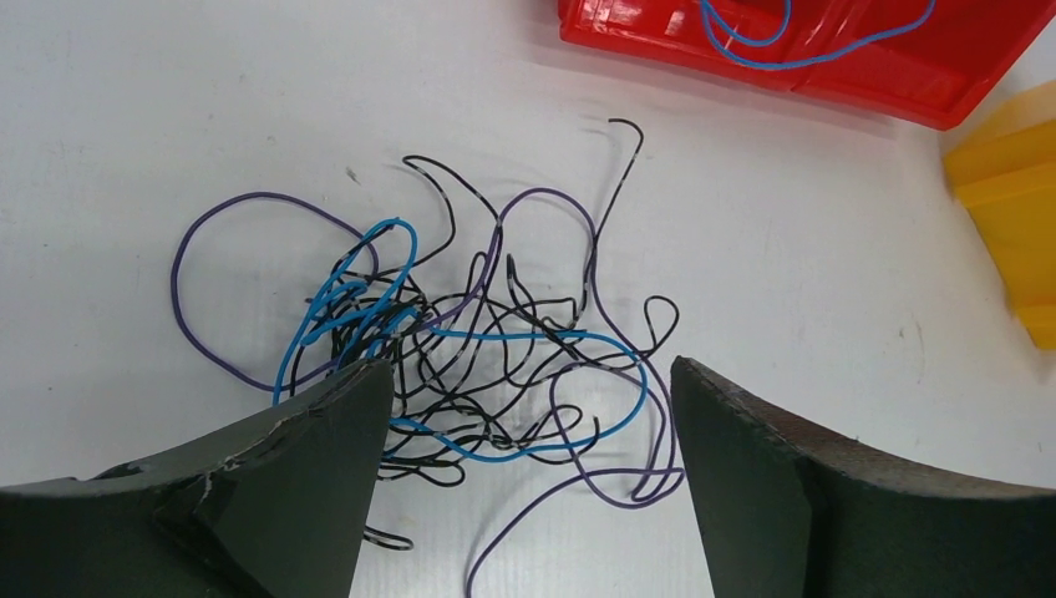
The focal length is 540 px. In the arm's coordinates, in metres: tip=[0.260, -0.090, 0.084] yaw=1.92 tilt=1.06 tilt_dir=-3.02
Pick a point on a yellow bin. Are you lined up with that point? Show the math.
Yellow bin: pixel (1003, 162)
Spot straight below the gripper: (467, 375)
Error right in the picture: about 0.305 m
Error up in the picture: about 0.125 m
Picture right, in the arm's axes = (cos(yaw), sin(yaw)) = (cos(1.92), sin(1.92)) = (-0.342, 0.940)
Picture up, in the arm's axes = (-sin(yaw), cos(yaw)) = (-0.940, -0.342)
Move = error right * picture right + error up * picture up = 0.305 * (-0.342, 0.940) + 0.125 * (-0.940, -0.342) = (-0.222, 0.244) m
Goal = tip + move = (0.260, -0.090) + (-0.222, 0.244) = (0.038, 0.154) m
Distance to move = sqrt((-0.222)^2 + 0.244^2) = 0.330 m
Lined up (within 0.02 m)? 0.330 >= 0.02, so no
